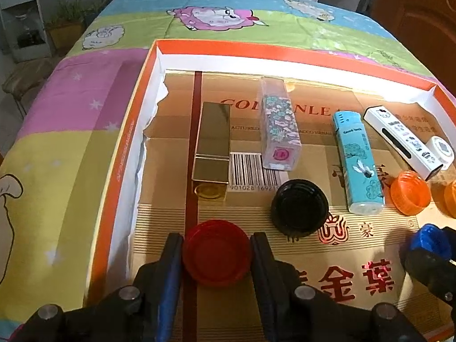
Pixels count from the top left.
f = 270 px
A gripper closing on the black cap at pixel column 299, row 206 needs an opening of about 30 millimetres.
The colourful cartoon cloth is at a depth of 164 millimetres.
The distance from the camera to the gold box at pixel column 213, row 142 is 147 millimetres.
